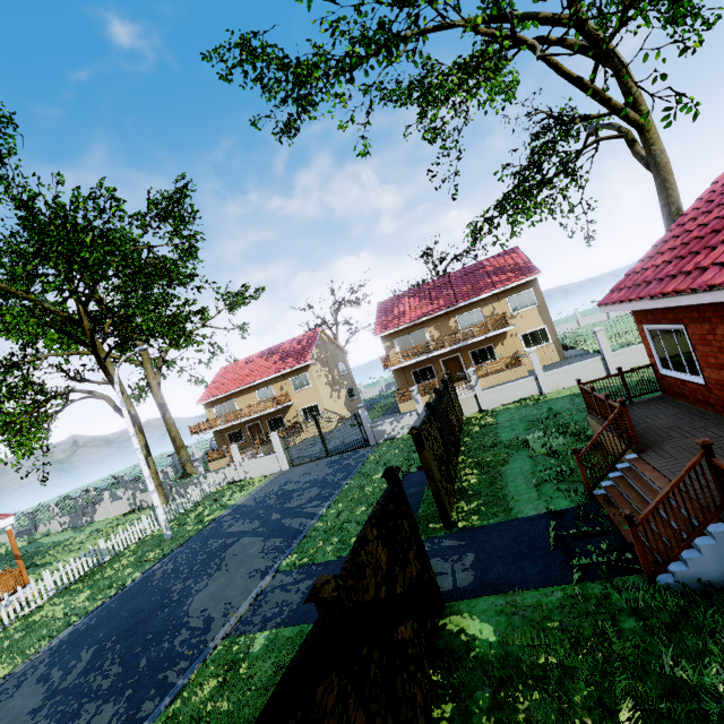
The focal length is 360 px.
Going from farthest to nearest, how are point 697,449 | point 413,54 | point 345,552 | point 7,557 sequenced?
point 7,557 > point 413,54 > point 345,552 > point 697,449

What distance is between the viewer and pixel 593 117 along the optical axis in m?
21.5

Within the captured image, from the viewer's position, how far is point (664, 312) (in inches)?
340

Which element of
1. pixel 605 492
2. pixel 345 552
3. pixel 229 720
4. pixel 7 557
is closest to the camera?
pixel 229 720

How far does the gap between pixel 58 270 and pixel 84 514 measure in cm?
2535

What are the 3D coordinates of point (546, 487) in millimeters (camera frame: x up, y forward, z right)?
(-3121, 9039, 4618)

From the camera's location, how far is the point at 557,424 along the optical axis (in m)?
12.8

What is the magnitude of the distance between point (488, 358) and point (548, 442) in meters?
18.1

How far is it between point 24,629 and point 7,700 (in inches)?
196

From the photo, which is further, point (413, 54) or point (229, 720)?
point (413, 54)

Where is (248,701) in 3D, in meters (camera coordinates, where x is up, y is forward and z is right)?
(-5.57, 5.93, -1.86)

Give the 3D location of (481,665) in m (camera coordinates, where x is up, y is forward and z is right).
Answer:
(-4.08, 4.86, 1.60)

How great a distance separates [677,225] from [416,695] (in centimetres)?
1193

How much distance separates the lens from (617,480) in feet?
24.4

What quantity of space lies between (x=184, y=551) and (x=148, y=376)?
26466 millimetres

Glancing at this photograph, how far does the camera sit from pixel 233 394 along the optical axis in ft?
119

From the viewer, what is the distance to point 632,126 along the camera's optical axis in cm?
2045

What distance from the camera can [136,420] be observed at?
74.3ft

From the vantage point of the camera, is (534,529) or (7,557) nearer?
(534,529)

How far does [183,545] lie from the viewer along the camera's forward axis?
15.5 metres

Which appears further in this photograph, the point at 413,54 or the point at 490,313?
the point at 490,313

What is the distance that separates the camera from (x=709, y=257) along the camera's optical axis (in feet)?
20.7

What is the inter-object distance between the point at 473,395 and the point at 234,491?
611 inches
